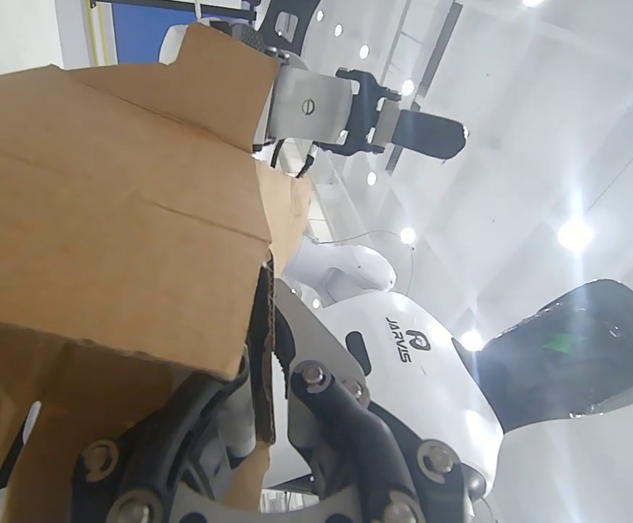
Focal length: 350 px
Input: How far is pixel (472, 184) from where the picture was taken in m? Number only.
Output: 4.56
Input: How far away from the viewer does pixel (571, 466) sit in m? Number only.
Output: 3.42
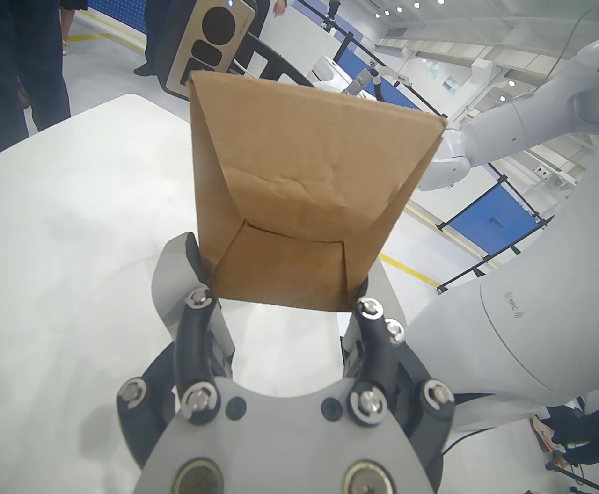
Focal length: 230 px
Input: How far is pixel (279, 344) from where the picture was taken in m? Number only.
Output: 0.34
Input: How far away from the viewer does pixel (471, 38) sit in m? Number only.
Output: 3.63
